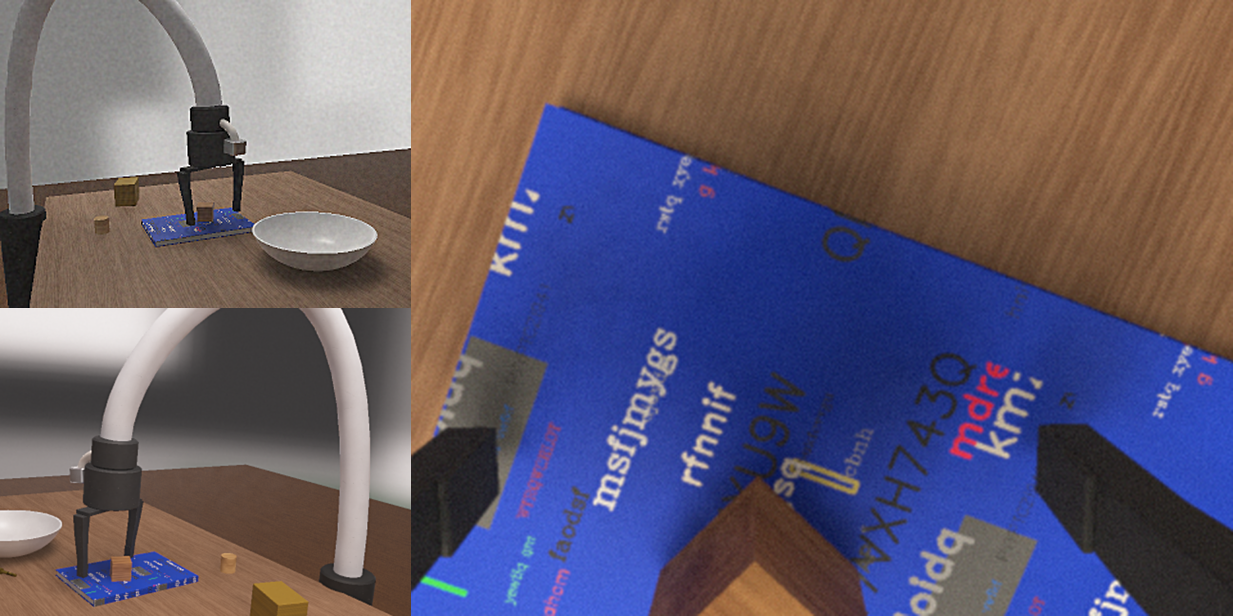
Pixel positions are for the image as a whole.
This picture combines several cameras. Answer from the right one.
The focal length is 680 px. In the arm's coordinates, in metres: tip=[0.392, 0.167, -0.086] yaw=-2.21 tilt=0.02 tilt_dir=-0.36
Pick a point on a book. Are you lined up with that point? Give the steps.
Book: pixel (865, 424)
Spot straight below the gripper: (768, 434)
Error right in the image: about 0.020 m
Error up in the image: about 0.002 m
Image right, in the arm's axes = (cos(yaw), sin(yaw)) = (cos(-2.21), sin(-2.21)) = (-0.597, -0.803)
Image up, in the arm's axes = (-sin(yaw), cos(yaw)) = (0.803, -0.597)
Move = error right * image right + error up * image up = 0.020 * (-0.597, -0.803) + 0.002 * (0.803, -0.597) = (-0.010, -0.017) m
Target = tip + move = (0.392, 0.167) + (-0.010, -0.017) = (0.382, 0.150) m
Length of the move = sqrt((-0.010)^2 + (-0.017)^2) = 0.01972 m
Lined up (within 0.02 m)? 0.01972 < 0.02, so yes
